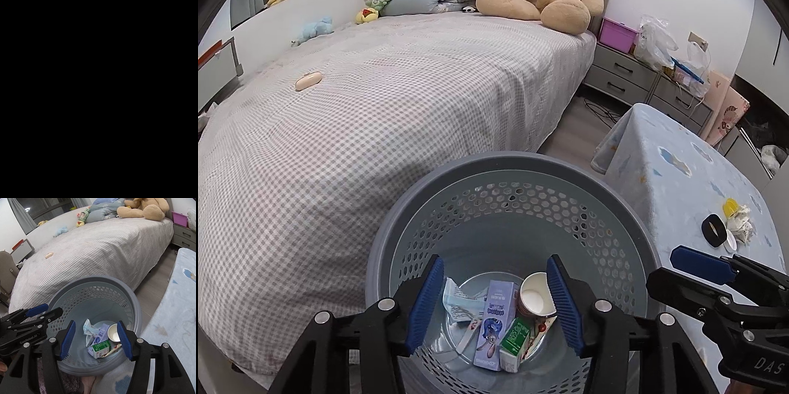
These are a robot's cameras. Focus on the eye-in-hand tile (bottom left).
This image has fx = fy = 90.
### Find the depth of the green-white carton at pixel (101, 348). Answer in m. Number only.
0.310

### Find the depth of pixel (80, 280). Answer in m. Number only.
0.281

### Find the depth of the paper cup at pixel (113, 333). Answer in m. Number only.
0.339

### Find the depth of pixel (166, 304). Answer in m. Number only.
0.168

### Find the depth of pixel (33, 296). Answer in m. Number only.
0.263

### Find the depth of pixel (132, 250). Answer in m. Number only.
0.423

